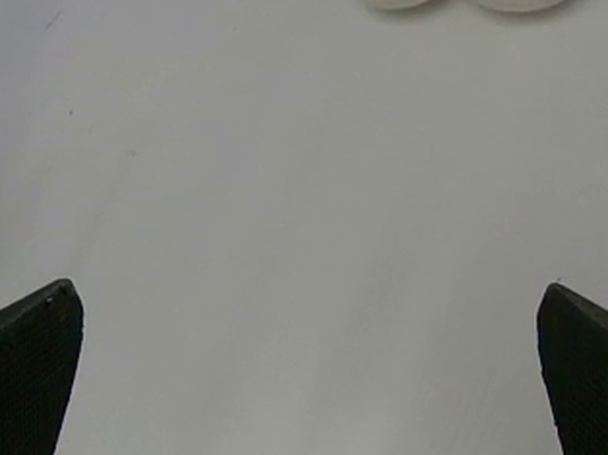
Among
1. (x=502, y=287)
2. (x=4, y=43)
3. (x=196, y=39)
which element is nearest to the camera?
(x=502, y=287)

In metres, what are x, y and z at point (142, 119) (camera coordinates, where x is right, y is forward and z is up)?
(-0.121, 0.567, 0.081)

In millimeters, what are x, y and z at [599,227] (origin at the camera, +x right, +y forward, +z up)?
(149, 380, 0)

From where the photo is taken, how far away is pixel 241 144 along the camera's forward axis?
1.679ft

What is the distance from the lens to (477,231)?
1.343 feet

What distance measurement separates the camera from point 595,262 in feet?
1.228

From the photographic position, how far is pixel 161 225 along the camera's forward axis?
0.516 meters

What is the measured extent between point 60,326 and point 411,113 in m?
0.348

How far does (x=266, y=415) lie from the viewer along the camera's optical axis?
425mm

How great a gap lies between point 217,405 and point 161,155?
0.627 feet

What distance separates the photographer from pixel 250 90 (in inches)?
20.77

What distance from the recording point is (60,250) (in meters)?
0.551

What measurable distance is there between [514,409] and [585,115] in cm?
16.3

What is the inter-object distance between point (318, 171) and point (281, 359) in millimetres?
119

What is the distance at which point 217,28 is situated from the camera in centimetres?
56.9

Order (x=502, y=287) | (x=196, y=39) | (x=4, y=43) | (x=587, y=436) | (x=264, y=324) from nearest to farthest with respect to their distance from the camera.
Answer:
1. (x=587, y=436)
2. (x=502, y=287)
3. (x=264, y=324)
4. (x=196, y=39)
5. (x=4, y=43)

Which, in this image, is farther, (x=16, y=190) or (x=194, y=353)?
(x=16, y=190)

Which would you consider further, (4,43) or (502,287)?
(4,43)

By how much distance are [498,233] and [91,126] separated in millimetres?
338

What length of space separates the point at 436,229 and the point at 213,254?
14.7cm

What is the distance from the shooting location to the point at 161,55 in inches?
23.08

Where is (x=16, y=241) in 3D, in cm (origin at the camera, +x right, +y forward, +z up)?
(-21.8, 57.9, -1.0)

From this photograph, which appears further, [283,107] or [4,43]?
[4,43]
